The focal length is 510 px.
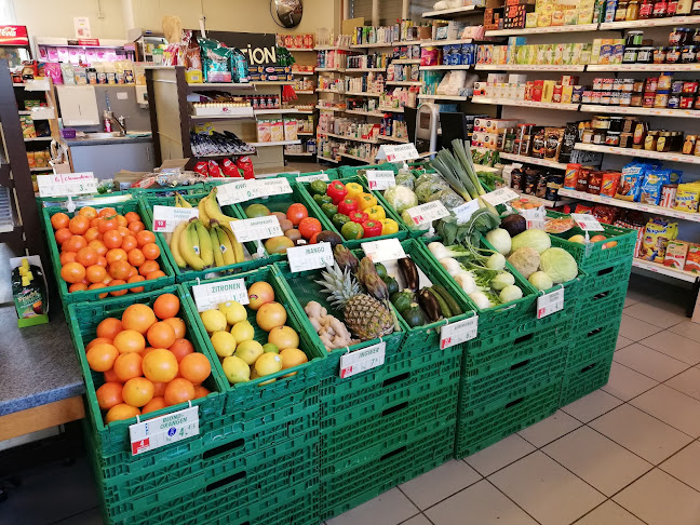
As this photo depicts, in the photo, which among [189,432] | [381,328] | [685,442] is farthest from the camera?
[685,442]

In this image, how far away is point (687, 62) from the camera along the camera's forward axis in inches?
161

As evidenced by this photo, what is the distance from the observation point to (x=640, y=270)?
18.0 ft

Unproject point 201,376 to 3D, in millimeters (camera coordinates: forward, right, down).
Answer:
(1708, -493, 378)

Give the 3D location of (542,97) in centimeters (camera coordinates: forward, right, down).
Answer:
(535, 200, -171)

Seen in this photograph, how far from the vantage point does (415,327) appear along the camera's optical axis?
7.00 feet

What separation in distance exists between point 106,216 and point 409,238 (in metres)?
1.45

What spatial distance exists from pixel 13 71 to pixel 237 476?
843 cm

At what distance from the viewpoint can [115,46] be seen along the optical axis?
9.88 meters

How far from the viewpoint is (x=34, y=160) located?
319 inches

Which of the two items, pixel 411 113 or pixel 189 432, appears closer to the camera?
pixel 189 432

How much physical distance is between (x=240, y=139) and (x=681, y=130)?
433 cm

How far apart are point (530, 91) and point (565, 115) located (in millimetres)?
584

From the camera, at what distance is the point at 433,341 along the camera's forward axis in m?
2.21

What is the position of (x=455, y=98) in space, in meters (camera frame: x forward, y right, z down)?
(6.55, 1.34, -2.08)

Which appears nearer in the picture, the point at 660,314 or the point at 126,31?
the point at 660,314

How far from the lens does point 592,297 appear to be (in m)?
2.92

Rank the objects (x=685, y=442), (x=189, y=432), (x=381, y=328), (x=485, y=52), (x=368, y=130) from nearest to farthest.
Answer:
1. (x=189, y=432)
2. (x=381, y=328)
3. (x=685, y=442)
4. (x=485, y=52)
5. (x=368, y=130)

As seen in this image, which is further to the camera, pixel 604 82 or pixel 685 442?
pixel 604 82

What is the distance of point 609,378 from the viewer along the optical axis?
3488mm

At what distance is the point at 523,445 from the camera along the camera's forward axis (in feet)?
9.13

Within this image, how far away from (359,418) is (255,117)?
13.4 ft

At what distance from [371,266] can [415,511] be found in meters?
1.12
